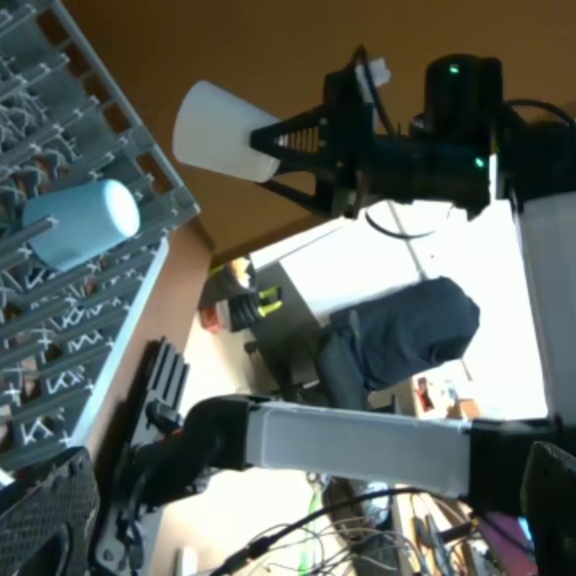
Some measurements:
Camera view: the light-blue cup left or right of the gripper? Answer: Looks like left.
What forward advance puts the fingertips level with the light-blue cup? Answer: The light-blue cup: 39.1 centimetres.
